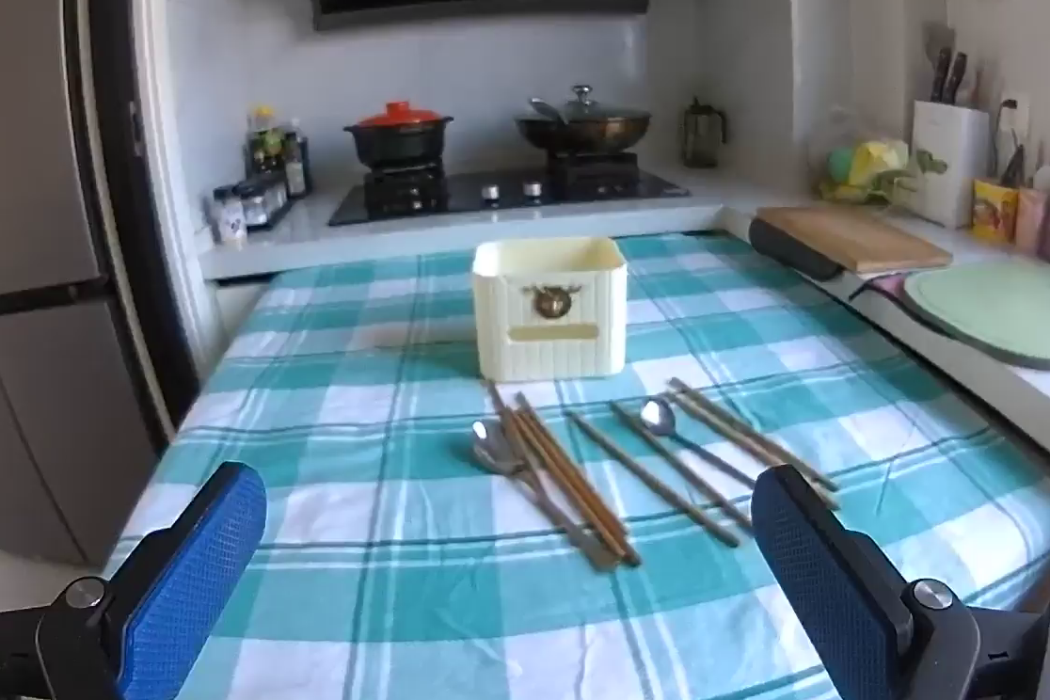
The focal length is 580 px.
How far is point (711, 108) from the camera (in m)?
1.452
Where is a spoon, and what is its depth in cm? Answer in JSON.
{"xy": [659, 417], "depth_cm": 53.1}
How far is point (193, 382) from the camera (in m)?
1.012
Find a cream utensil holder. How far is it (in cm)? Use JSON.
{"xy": [548, 302], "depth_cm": 59.7}
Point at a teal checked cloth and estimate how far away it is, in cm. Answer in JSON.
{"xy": [413, 645], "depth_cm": 32.3}
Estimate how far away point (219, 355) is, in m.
1.047
